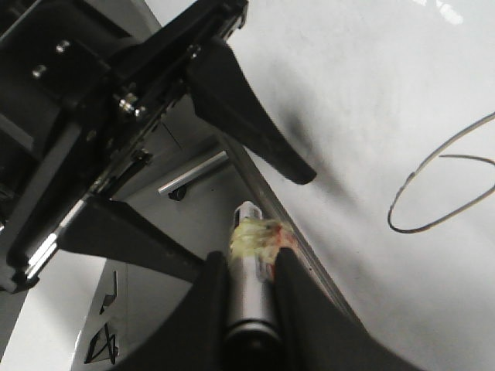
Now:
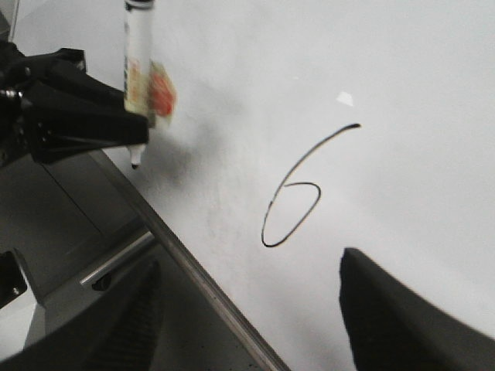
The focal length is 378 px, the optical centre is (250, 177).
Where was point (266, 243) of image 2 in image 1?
[395, 226]
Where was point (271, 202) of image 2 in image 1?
[413, 173]
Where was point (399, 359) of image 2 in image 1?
on the gripper
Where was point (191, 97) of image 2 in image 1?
[310, 13]
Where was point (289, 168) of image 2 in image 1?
[455, 133]
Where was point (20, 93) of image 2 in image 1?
moved
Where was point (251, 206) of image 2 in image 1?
[380, 174]
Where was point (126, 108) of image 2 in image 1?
moved
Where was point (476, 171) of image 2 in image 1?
out of view
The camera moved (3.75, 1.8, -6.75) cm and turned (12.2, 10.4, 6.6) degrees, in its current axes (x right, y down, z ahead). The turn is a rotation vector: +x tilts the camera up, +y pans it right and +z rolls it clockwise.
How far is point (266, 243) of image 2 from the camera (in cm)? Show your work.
Match in image 1: (395, 226)
Lens distortion: small
Without the rotation = (395, 226) rotated by (-12.2, -10.4, -6.6) degrees = (334, 293)
Shift in x = 334 - 266 = 68 px
Pixels from centre = 334 - 250 = 84 px
Depth = (focal length * move right - pixels from centre * move ahead) / shift = (378 * 3.75 - 84 * (-6.75)) / 68 = (1417.5 - (-567)) / 68 = 1984.5 / 68 = 29.2 cm
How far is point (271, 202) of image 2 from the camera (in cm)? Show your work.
Match in image 1: (413, 173)
Lens distortion: small
Without the rotation = (413, 173) rotated by (-12.2, -10.4, -6.6) degrees = (342, 238)
Shift in x = 342 - 271 = 71 px
Pixels from centre = 342 - 250 = 92 px
Depth = (focal length * move right - pixels from centre * move ahead) / shift = (378 * 3.75 - 92 * (-6.75)) / 71 = (1417.5 - (-621)) / 71 = 2038.5 / 71 = 28.7 cm
